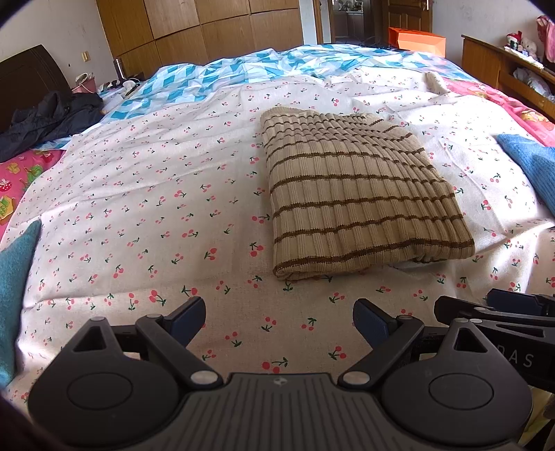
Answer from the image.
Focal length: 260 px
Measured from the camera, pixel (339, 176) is 22.6 centimetres away.
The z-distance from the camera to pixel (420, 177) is 22.8 centimetres.
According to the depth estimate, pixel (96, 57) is 127.4 centimetres from the camera.
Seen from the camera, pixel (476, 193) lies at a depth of 23.2 centimetres.
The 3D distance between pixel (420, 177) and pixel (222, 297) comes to 22.2 centimetres.
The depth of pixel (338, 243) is 20.0 centimetres.
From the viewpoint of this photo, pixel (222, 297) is 20.7 centimetres away.
